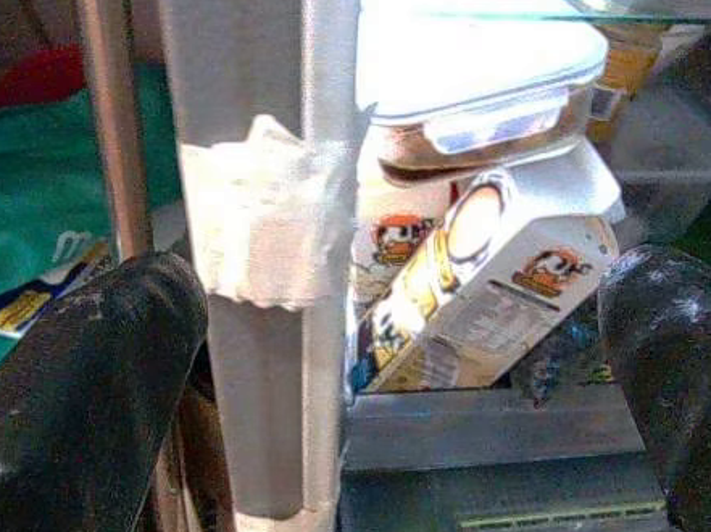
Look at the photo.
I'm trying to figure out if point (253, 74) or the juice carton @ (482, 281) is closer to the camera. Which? Point (253, 74)
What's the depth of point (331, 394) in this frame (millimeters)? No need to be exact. Approx. 192 mm
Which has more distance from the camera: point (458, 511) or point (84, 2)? Point (458, 511)
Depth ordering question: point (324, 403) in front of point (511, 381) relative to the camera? Yes
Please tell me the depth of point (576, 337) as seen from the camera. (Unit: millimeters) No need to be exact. Approx. 412 mm
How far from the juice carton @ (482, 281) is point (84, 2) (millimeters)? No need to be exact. Approx. 240 mm
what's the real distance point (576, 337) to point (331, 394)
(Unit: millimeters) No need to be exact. Approx. 263 mm
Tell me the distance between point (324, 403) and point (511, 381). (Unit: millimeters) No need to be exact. Approx. 263 mm
